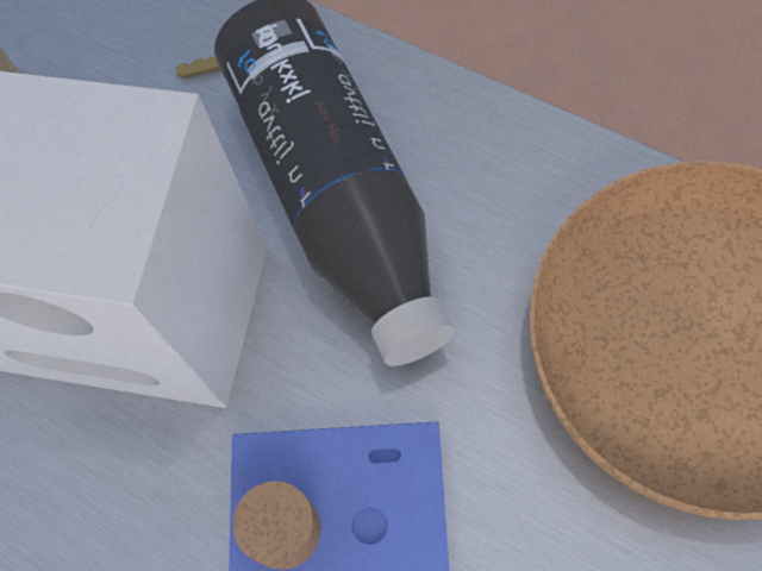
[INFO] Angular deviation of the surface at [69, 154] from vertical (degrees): 90 degrees
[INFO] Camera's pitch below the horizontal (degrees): 67 degrees
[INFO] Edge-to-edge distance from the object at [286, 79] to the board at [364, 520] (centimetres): 2.3 centimeters
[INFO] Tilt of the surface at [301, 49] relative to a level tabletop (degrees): 18 degrees
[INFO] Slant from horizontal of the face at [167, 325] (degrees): 90 degrees
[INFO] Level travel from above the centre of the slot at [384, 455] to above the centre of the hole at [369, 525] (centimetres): 2.7 centimeters
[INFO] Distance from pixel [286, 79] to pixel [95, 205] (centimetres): 12.1 centimeters
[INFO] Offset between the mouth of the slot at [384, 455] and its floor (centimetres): 0.4 centimeters
